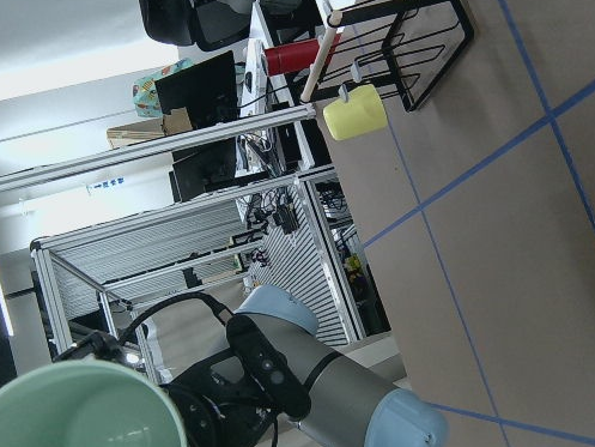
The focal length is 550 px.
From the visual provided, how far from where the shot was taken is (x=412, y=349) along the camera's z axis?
4.229ft

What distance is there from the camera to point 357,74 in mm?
743

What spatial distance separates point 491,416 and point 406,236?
375 millimetres

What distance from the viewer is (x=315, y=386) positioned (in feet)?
1.522

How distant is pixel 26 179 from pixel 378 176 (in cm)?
82.6

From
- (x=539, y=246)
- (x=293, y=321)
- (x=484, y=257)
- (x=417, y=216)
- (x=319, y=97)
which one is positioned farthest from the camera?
(x=417, y=216)

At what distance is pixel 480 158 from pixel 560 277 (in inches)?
7.94

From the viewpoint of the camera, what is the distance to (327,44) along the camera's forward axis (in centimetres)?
75.2

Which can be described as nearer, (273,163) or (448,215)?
(448,215)

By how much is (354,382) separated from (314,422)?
4.8cm

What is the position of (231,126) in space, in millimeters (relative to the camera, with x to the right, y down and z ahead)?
(-169, -249, 1426)

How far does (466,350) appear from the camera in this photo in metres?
1.013

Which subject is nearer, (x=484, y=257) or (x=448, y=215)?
(x=484, y=257)

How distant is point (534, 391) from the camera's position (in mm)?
831

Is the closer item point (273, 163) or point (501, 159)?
point (501, 159)

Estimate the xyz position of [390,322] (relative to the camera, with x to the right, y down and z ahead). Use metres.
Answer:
(0.234, 0.249, 1.378)

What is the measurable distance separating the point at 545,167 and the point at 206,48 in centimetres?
207.1

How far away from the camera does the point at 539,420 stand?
0.841m

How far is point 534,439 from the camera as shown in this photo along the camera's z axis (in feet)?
2.845

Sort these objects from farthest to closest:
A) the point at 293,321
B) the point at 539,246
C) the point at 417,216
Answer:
1. the point at 417,216
2. the point at 539,246
3. the point at 293,321

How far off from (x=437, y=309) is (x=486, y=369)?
0.163 metres

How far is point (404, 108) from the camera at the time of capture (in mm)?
984

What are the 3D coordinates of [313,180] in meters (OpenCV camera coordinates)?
(0.059, -0.164, 2.114)
